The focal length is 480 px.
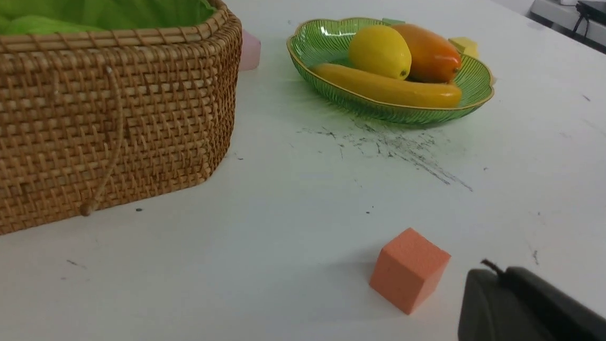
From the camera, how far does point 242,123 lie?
1.609 feet

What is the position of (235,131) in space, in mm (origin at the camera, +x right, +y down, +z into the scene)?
(-66, -38, 474)

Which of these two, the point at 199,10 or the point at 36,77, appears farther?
the point at 199,10

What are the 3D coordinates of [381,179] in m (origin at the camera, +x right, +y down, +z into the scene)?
(0.075, 0.009, 0.458)

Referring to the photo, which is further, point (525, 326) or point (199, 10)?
point (199, 10)

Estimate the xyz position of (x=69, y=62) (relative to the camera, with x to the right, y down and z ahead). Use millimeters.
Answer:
(-133, -61, 279)

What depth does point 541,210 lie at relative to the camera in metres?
0.466

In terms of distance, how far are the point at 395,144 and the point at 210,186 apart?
21.5 cm

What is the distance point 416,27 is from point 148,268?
44.4cm

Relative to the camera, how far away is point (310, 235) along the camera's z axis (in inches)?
14.56

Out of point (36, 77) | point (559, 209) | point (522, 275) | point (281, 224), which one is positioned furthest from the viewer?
point (559, 209)

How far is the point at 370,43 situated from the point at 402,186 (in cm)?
19.0

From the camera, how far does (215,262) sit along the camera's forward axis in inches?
12.85

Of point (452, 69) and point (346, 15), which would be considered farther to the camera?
point (346, 15)

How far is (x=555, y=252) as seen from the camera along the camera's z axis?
0.416 m

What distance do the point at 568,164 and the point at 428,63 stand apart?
201 mm

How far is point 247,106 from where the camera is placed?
52.3 cm

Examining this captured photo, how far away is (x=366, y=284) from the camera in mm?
337

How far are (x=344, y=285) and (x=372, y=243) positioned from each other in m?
0.056

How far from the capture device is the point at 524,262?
0.395 metres

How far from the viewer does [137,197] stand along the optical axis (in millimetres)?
359

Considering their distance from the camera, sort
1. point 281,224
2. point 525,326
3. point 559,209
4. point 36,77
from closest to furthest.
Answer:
point 525,326 → point 36,77 → point 281,224 → point 559,209

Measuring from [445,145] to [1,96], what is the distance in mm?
420
